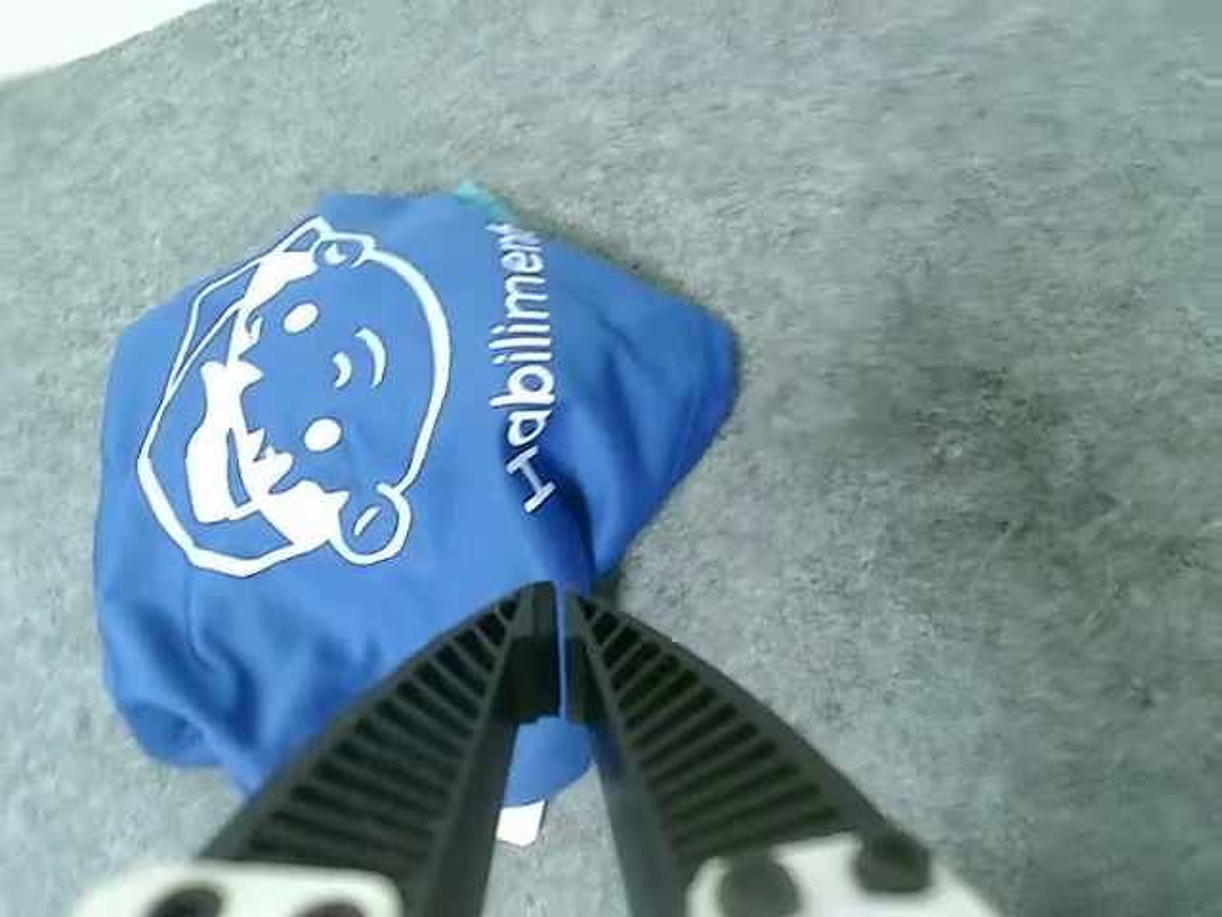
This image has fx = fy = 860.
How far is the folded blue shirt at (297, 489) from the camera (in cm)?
30.5
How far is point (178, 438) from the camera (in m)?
0.314
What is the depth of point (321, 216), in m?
0.330
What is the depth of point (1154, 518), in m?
0.279
